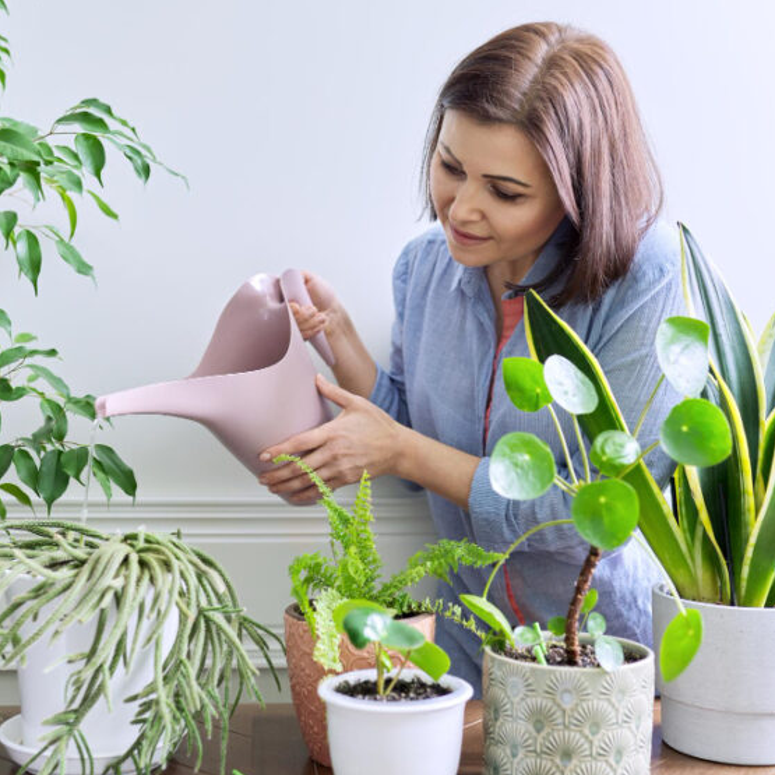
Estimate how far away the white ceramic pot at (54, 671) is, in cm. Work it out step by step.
Opposite edges: (27, 575), (27, 746)
Actual size ≈ 15.2 cm
Size in the image = 746 - 575 = 171 px
Focal length ≈ 1110 px
Depth = focal length * actual size / size in the image = 1110 * 15.2 / 171 = 98.7 cm
